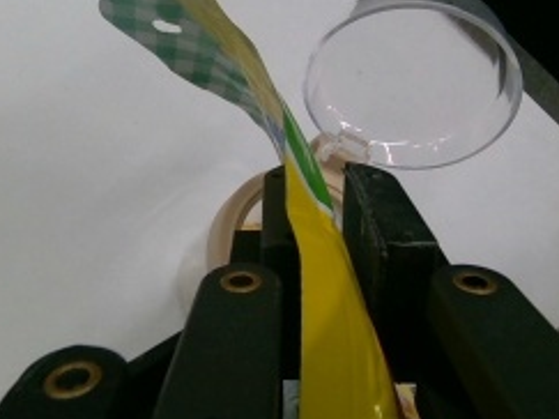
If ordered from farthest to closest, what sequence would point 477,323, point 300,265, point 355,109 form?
point 355,109 → point 300,265 → point 477,323

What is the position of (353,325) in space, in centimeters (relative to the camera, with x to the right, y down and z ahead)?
(1.1, 1.8, 7.6)

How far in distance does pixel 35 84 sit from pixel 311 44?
0.191 meters

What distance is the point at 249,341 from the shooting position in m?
0.064

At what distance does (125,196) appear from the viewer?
285mm

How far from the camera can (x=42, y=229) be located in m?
0.264

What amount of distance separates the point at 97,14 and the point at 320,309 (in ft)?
0.979

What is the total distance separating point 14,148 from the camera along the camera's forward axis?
0.271 meters

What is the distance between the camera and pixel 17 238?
0.258 m

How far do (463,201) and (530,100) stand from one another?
0.133 metres

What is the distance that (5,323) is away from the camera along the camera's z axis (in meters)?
0.245

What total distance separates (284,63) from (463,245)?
0.183 meters

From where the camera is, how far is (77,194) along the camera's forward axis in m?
0.276

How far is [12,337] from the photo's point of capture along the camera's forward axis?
245mm

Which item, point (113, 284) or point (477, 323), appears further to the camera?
point (113, 284)

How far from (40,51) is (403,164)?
22.2cm

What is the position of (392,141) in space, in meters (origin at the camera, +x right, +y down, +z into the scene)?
(0.049, -0.030, 0.219)

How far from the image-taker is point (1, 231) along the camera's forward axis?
0.257 meters

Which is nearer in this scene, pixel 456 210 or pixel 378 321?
pixel 378 321

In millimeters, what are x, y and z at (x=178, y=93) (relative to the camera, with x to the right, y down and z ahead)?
(-64, -74, 316)

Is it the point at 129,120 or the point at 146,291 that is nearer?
the point at 146,291

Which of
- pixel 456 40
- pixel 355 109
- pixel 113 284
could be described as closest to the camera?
pixel 456 40

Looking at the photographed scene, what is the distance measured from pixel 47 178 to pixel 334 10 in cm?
24.7
